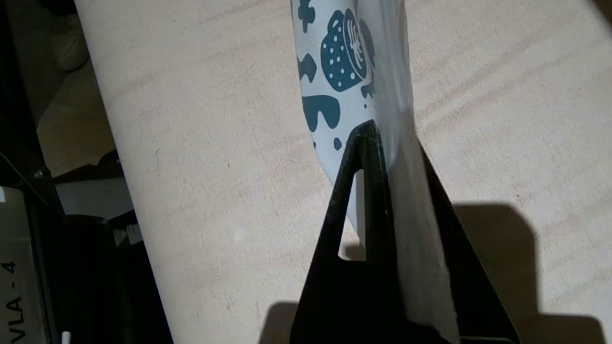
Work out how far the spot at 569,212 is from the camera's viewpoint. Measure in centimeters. 13.4 centimeters.
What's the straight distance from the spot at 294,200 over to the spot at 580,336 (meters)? My estimate is 0.107 meters.
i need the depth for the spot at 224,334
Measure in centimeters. Looks like 15.8 centimeters.
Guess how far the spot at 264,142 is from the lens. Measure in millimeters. It's 166 millimeters away.
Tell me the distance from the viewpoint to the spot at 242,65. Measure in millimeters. The depth is 174 millimeters.
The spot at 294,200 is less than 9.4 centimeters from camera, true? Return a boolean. false
